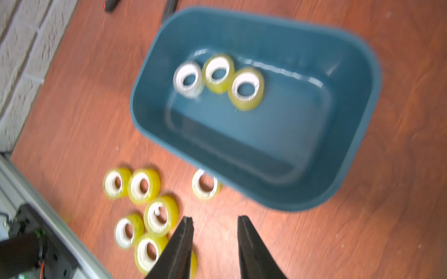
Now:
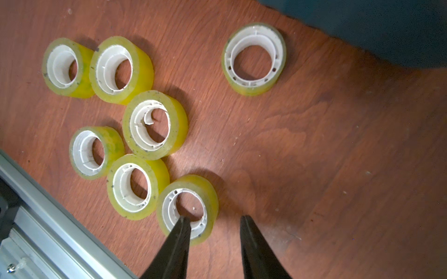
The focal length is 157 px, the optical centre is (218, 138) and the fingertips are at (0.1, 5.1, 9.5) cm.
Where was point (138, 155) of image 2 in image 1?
[152, 234]
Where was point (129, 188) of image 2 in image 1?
[146, 254]
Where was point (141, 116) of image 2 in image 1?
[153, 210]
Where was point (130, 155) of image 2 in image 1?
[147, 235]
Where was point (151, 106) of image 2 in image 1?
[158, 205]
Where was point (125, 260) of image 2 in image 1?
out of view
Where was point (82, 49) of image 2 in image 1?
[124, 172]
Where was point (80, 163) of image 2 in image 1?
[119, 239]
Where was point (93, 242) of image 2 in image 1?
out of view
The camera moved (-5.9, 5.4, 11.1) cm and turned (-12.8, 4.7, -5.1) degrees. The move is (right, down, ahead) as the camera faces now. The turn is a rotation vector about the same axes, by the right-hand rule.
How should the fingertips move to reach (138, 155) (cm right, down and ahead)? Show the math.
Match in image 1: (152, 234)
Lens distortion: small, but non-square pixels can throw off triangulation
Depth: about 12.1 cm
Right of the camera = (x - centre x) * depth / focal length = (138 - 218) * 12.1 / 157 = -6.2 cm
Down from the camera = (y - centre y) * depth / focal length = (155 - 138) * 12.1 / 157 = 1.3 cm
From the fingertips = (right, down, depth) - fingertips = (-6.2, 1.3, 12.1) - (0.1, 5.1, 9.5) = (-6.3, -3.8, 2.6) cm
Is that point where the fingertips would close? no
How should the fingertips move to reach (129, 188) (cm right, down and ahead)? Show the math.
Match in image 1: (146, 254)
Lens distortion: small, but non-square pixels can throw off triangulation
Depth: about 13.6 cm
Right of the camera: about -7.7 cm
Down from the camera: about 4.1 cm
From the fingertips = (right, down, depth) - fingertips = (-7.7, 4.1, 13.6) - (0.1, 5.1, 9.5) = (-7.8, -1.0, 4.1) cm
Is that point where the fingertips would close? no
